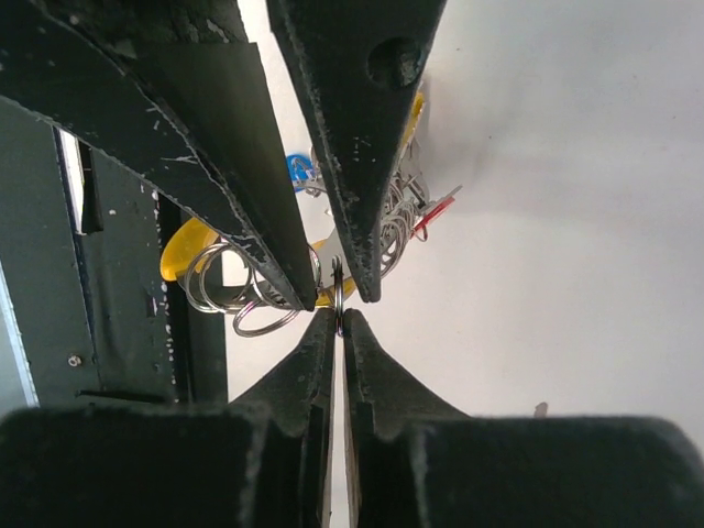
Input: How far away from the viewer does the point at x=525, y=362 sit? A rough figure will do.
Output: About 33 centimeters from the camera.
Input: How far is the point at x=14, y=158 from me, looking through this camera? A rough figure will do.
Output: About 29 centimeters from the camera.
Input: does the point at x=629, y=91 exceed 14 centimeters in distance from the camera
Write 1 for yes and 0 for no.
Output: 1
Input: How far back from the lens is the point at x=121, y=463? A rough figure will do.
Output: 3 centimeters, roughly.
